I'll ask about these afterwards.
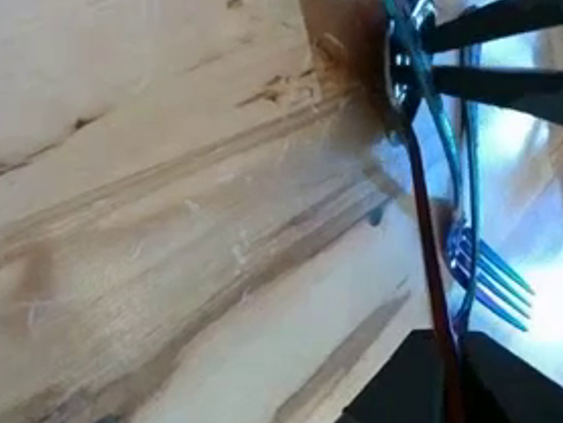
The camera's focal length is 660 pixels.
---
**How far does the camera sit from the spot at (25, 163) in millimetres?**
100 millimetres

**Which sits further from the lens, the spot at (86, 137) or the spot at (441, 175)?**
the spot at (441, 175)

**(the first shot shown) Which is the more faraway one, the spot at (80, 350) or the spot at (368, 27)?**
the spot at (368, 27)

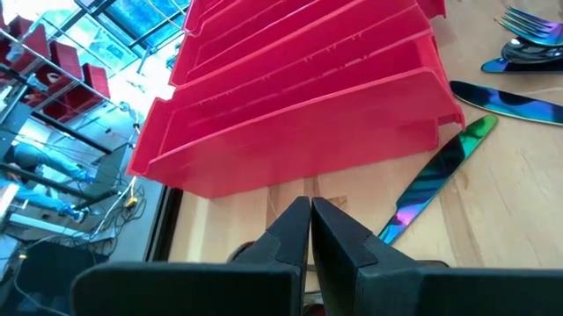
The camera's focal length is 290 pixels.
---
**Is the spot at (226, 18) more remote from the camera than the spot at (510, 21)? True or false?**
true

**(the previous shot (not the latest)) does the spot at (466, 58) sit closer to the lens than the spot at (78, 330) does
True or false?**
false

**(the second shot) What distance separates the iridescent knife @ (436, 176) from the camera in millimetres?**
228 millimetres

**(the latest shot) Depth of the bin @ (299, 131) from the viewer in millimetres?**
222 millimetres

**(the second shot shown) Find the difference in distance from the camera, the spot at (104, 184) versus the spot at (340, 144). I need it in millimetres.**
2470 millimetres

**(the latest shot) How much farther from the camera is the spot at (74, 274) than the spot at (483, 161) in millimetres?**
1826 millimetres

